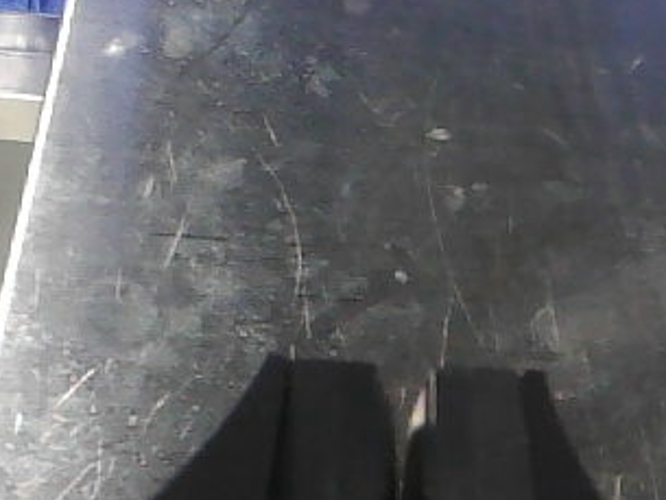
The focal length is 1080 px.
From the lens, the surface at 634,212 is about 0.267 m away.
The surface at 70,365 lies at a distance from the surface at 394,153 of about 0.093 m.
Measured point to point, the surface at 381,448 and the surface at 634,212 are 0.184 m apart.
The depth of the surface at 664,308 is 0.256 m.
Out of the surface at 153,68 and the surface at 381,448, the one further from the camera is the surface at 153,68.
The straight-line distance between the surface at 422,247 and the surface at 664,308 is 0.060 m.
